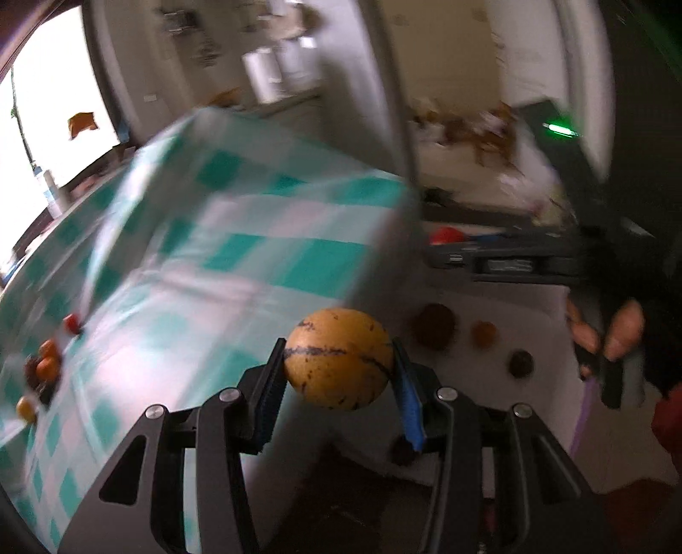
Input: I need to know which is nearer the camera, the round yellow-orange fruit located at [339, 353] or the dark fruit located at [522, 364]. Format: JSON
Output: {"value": "round yellow-orange fruit"}
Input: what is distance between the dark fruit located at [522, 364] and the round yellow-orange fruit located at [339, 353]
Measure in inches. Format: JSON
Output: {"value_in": 13}
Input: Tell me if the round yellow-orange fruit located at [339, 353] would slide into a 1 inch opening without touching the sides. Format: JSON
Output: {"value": false}
